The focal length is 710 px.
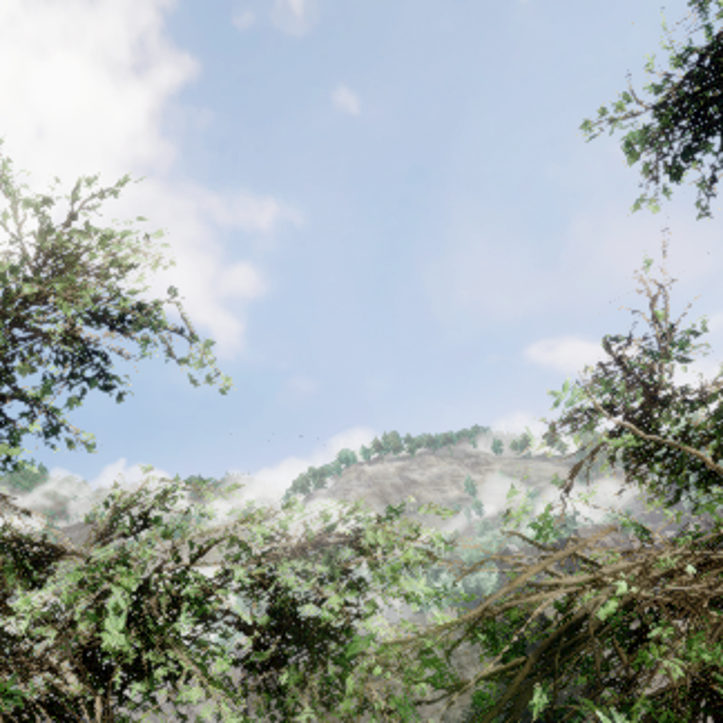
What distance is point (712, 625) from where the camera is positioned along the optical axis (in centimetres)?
137

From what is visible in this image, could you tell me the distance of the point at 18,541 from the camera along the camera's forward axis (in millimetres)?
7072

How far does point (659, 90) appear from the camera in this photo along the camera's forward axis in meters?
4.88

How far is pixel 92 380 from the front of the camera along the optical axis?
6.04 meters

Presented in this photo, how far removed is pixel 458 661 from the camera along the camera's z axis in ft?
85.7

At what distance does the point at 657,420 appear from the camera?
7.26 metres

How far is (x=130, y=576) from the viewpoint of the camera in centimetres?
364

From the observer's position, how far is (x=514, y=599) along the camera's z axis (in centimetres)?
193

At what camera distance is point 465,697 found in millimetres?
25628
